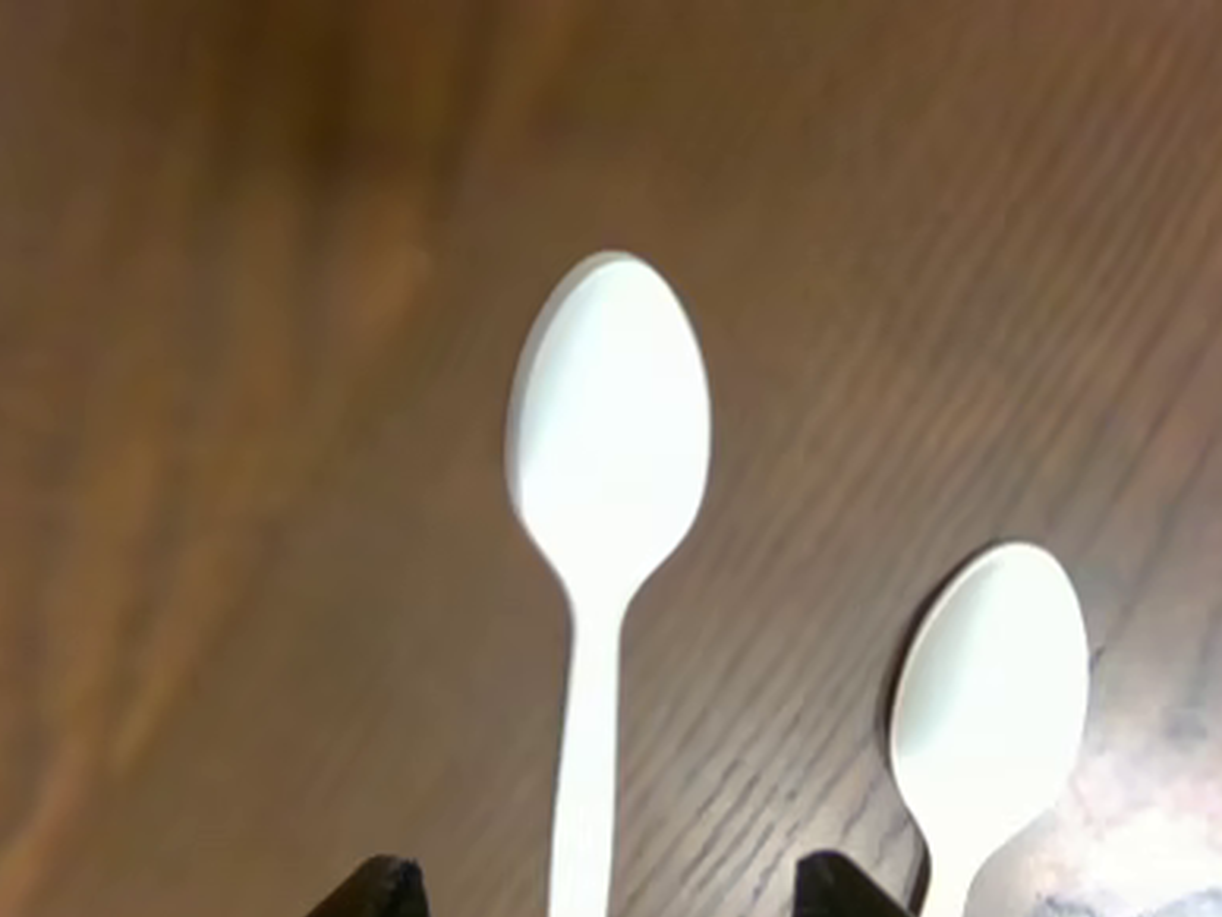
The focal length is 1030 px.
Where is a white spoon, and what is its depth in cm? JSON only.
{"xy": [612, 420], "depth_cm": 19.5}
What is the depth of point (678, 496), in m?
0.197
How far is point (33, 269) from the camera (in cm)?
20.2
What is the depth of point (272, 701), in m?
0.221
